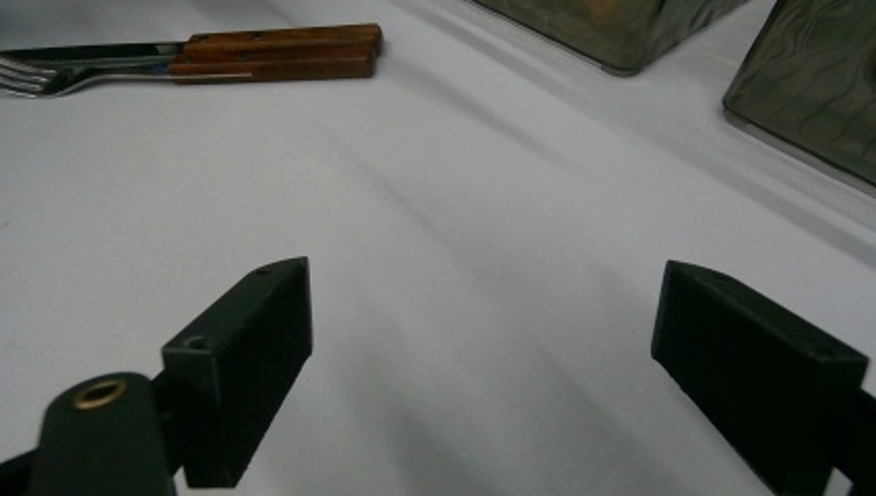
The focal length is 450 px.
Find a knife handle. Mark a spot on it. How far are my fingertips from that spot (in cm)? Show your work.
Where the fingertips would meet: pixel (473, 274), depth: about 11.2 cm
Knife handle: pixel (333, 60), depth: about 20.2 cm
Ahead = object depth - fingertip depth = 20.2 - 11.2 = 9.0 cm
Right of the fingertips: about -5.6 cm
Down from the fingertips: about -9.1 cm
Distance = sqrt(ahead^2 + right^2 + down^2) = sqrt(9.0^2 + (-5.6)^2 + (-9.1)^2) = 14.0 cm
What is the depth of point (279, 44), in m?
0.214
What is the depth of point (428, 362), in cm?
12.6
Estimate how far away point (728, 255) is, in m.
0.142
